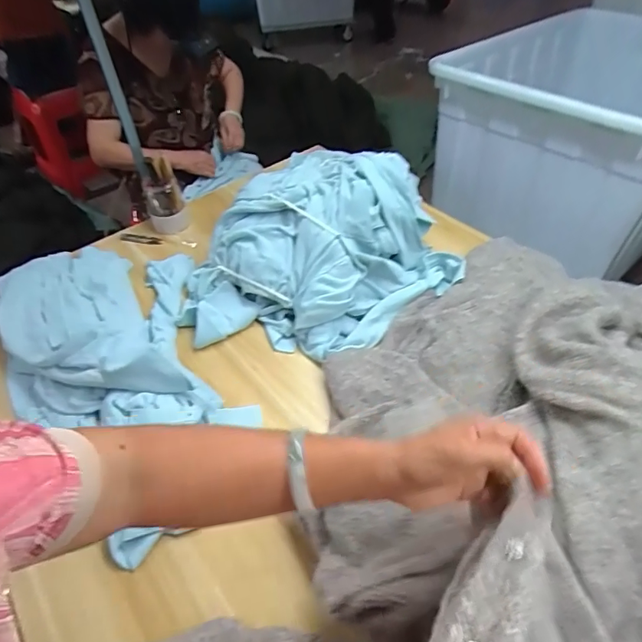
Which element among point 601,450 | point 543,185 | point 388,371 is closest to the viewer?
point 601,450

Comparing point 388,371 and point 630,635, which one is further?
point 388,371

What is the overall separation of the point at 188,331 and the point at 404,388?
0.40 meters

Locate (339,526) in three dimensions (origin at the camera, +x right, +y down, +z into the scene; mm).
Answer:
(21, 225, 506)

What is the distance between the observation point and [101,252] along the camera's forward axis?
97.3 cm

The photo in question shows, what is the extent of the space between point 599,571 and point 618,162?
1011 mm

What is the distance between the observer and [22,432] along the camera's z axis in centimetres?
28.2

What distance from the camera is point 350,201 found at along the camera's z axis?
0.80 m

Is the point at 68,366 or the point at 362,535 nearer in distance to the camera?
the point at 362,535

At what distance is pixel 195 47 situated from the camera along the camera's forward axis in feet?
3.63

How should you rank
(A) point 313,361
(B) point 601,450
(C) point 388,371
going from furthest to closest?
(A) point 313,361
(C) point 388,371
(B) point 601,450

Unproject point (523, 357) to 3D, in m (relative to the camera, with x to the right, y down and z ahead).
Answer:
(0.281, 0.050, 0.641)

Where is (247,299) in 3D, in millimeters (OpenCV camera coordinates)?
(-134, -39, 846)

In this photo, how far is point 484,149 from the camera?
4.505ft

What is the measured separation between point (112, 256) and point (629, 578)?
984mm

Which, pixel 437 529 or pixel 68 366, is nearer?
pixel 437 529

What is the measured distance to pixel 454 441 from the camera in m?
0.35

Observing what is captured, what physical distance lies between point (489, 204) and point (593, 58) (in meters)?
0.65

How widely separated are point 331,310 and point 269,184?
0.30 metres

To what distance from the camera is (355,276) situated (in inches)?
31.63

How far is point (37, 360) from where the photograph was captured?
2.389 feet

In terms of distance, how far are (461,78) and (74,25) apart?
1.40 m

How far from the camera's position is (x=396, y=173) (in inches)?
33.51
